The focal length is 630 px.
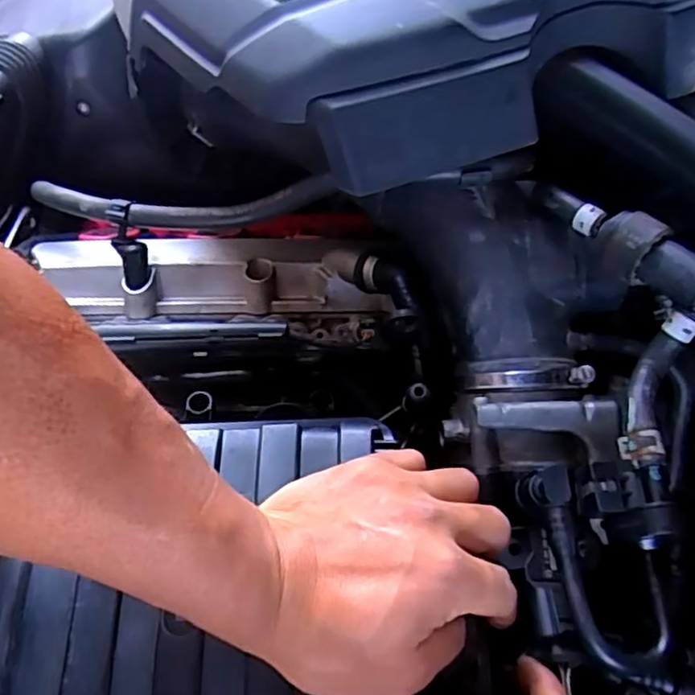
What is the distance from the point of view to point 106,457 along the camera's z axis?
0.648 feet

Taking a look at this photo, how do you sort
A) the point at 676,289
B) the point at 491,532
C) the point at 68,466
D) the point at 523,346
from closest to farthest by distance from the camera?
the point at 68,466 → the point at 491,532 → the point at 676,289 → the point at 523,346

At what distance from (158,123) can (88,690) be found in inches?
16.86

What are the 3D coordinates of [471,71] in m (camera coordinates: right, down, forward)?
(0.072, -0.159, 0.361)

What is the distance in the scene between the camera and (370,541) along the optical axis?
10.46 inches

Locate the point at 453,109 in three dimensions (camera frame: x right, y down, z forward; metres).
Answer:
(0.061, -0.138, 0.365)

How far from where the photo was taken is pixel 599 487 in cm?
31.6

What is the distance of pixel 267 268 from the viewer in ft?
1.57

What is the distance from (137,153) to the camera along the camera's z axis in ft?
1.78

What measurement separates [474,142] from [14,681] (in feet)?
1.21

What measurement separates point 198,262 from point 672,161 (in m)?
0.33

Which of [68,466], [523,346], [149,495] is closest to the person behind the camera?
[68,466]

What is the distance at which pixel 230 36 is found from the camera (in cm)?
37.2

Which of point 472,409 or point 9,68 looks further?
point 9,68

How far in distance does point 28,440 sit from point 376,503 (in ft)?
0.51

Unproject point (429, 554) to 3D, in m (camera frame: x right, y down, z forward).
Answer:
(0.034, 0.085, 0.259)

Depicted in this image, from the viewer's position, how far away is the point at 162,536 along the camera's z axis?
21.2 centimetres

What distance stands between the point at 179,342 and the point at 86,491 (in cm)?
21.2

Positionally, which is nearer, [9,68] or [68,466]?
[68,466]

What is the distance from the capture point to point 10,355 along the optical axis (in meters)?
0.17

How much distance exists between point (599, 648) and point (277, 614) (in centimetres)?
14.8

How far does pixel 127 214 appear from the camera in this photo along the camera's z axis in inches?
17.76

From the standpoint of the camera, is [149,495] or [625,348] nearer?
[149,495]
